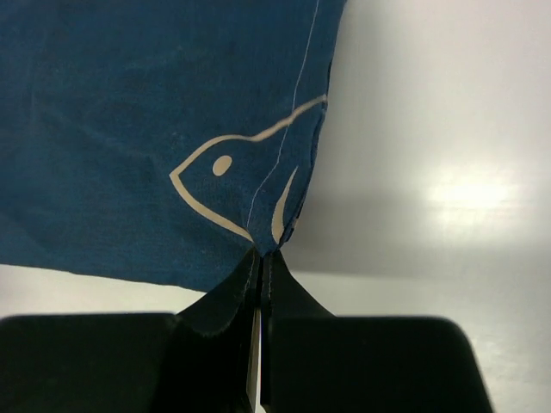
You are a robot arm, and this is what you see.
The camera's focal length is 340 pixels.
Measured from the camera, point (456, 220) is 21.7 cm away.
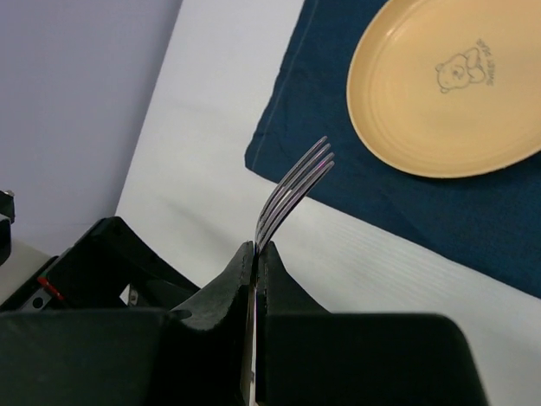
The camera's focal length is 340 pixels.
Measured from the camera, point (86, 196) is 67.7 cm away.
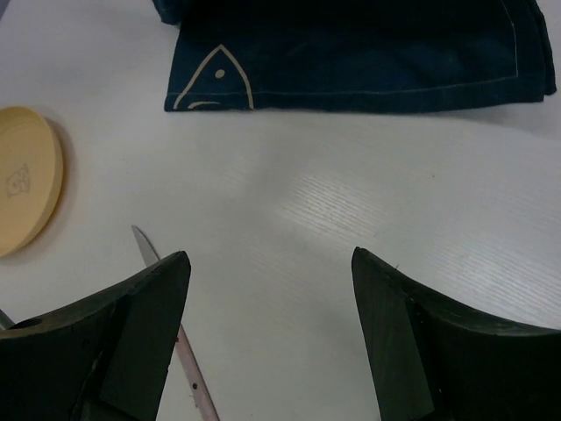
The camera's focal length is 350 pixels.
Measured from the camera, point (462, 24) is 29.1 cm away.
